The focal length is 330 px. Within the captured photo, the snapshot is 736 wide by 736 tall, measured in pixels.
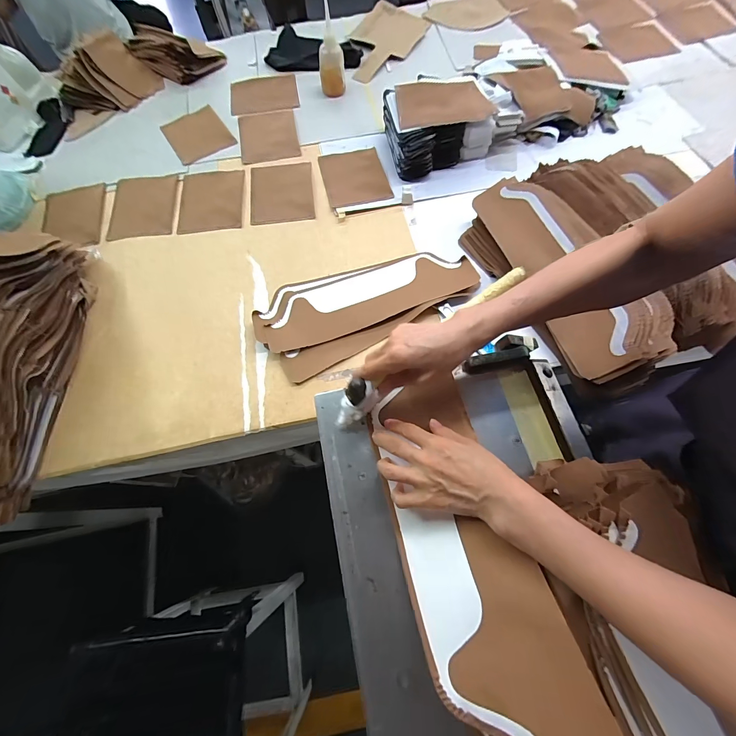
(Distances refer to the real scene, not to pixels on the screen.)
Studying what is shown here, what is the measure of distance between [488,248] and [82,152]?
3.710 ft

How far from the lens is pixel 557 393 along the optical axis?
0.43 meters

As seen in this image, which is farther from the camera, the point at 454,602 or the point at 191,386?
the point at 191,386

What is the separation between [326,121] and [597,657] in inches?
47.79

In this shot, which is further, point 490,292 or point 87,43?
point 87,43

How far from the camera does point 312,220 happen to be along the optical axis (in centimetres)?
73.7

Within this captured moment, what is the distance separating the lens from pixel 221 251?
2.328 ft

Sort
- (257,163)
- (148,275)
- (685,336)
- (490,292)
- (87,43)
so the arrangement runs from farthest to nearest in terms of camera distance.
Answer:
1. (87,43)
2. (257,163)
3. (148,275)
4. (685,336)
5. (490,292)

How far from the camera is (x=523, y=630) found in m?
0.27

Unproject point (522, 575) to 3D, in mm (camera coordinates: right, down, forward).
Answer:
(137, 185, 294)

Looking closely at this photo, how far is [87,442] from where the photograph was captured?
560 millimetres

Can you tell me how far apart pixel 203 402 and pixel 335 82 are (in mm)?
938

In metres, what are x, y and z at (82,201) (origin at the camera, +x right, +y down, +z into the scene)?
(-0.658, -0.384, 0.760)

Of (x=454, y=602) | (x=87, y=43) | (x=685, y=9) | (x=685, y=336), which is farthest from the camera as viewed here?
(x=685, y=9)

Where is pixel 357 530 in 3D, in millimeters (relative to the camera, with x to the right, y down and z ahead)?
(-13, 187, 379)

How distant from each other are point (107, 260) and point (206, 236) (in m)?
0.22

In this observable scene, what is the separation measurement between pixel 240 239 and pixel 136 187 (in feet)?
1.08

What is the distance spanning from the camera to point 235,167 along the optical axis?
2.677ft

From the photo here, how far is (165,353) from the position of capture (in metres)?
0.63

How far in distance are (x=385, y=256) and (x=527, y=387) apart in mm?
401

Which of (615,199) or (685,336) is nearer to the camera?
(685,336)

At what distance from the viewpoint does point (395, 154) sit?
0.78 m

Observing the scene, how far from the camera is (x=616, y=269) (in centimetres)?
32.6
